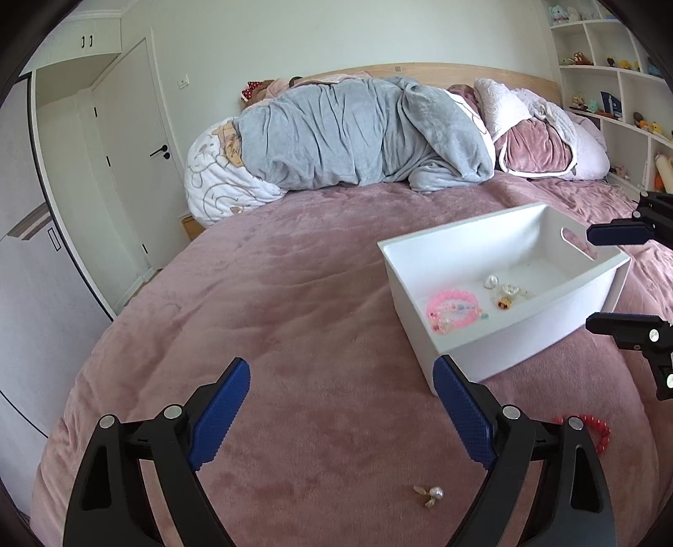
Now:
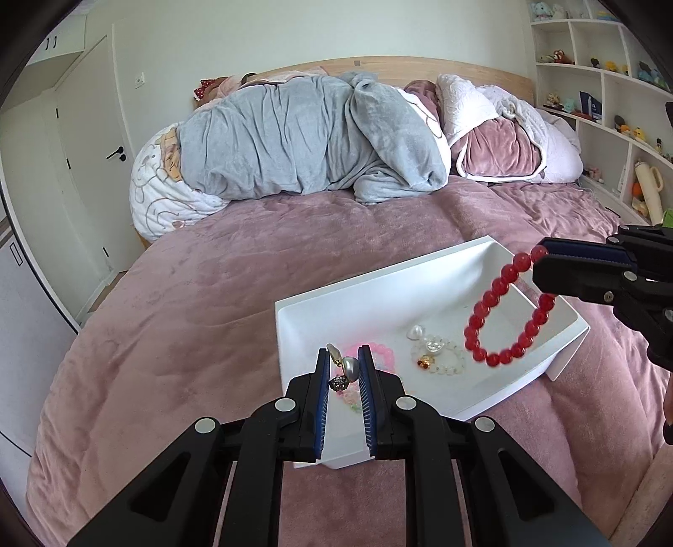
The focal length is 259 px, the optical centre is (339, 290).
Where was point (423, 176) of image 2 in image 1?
[473, 167]
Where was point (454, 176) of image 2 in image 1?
[498, 171]
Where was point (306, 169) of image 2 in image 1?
[364, 162]
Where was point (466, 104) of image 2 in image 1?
[504, 105]
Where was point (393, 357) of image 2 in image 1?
[476, 301]
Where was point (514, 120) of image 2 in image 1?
[545, 121]
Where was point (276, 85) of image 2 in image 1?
[330, 85]
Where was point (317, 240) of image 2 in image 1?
[385, 219]
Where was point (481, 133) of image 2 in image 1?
[518, 132]
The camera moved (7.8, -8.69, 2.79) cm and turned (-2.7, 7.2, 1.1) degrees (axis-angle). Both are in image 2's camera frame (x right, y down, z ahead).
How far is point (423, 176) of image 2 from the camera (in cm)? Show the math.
Match in image 1: (473, 167)
Lens distortion: too large to triangulate
Estimated depth ≈ 60.9 cm
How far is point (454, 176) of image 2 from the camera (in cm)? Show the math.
Match in image 1: (498, 171)
Lens distortion: too large to triangulate
Estimated depth ≈ 69.2 cm
